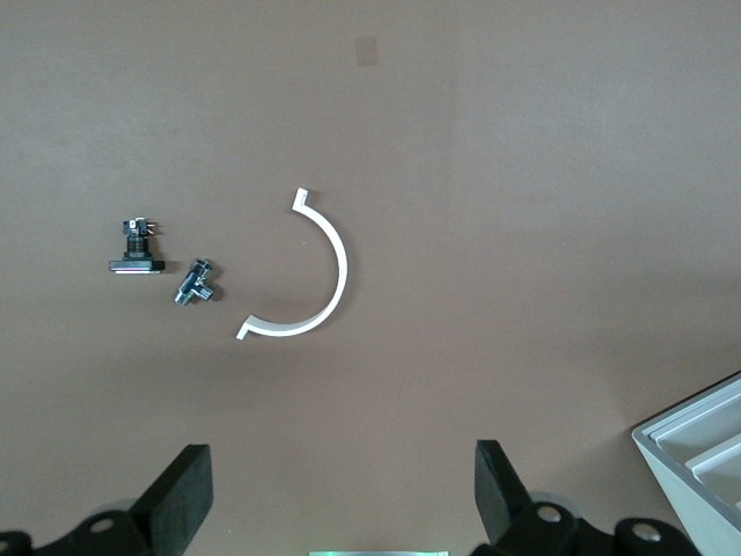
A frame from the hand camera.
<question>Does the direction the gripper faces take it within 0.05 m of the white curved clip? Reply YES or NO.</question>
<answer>NO</answer>
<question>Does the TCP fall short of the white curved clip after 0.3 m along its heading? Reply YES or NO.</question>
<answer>YES</answer>
